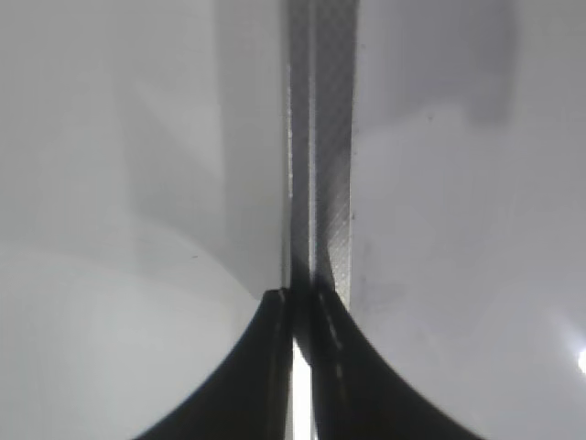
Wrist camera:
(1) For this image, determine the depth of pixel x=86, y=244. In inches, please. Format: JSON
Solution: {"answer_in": 5}
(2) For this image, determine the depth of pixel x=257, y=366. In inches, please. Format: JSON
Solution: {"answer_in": 3}
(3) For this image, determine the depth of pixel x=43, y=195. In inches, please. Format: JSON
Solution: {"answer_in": 5}
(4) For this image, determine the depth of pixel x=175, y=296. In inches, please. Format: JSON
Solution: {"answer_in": 5}
